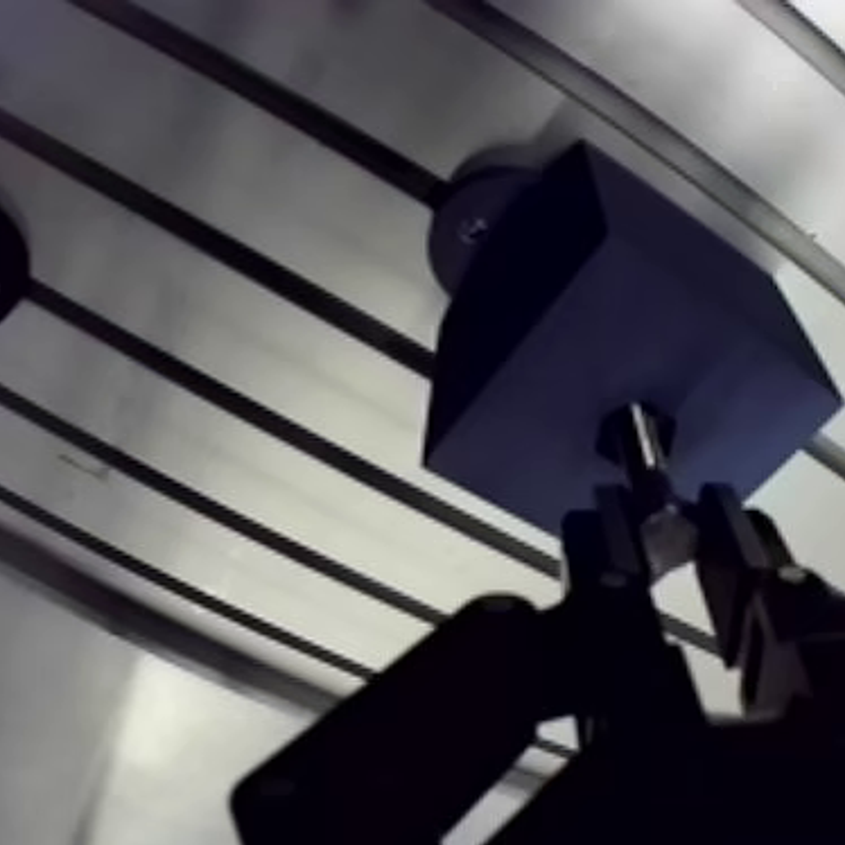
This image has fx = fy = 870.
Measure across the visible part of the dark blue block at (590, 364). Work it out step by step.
Real size ≈ 9.7 cm
Opposite edges: (466, 273), (755, 487)
Size in pixels = sqrt((755 - 466)^2 + (487 - 273)^2) = 360 px
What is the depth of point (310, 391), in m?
0.281
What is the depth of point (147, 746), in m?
0.389
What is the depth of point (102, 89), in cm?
21.8
